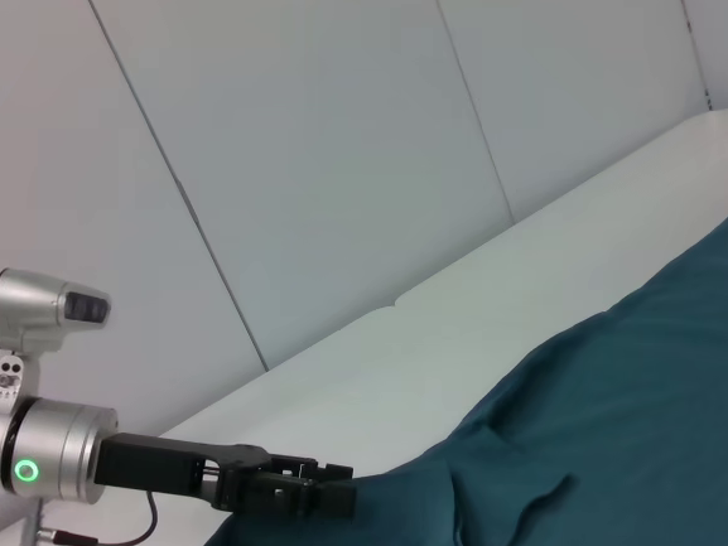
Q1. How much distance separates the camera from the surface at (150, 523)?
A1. About 24.9in from the camera.

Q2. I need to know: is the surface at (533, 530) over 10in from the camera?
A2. Yes.

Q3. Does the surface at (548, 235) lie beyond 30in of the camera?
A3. Yes.

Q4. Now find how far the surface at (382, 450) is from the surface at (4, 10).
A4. Approximately 21.3in.

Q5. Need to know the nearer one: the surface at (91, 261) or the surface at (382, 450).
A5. The surface at (382, 450).

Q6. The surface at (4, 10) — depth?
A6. Roughly 28.6in.

